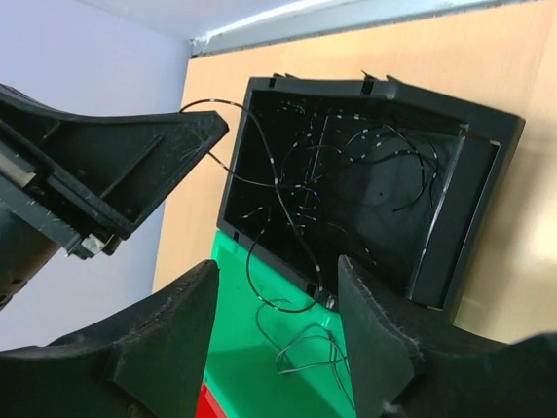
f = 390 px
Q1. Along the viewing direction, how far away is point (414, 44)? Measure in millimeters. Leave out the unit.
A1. 267

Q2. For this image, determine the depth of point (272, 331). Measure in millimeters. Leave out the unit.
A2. 359

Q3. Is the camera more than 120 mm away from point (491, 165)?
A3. Yes.

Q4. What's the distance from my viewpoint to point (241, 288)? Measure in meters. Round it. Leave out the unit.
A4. 0.33

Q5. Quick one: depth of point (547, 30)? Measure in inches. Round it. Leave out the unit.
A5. 8

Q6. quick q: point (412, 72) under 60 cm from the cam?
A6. Yes.

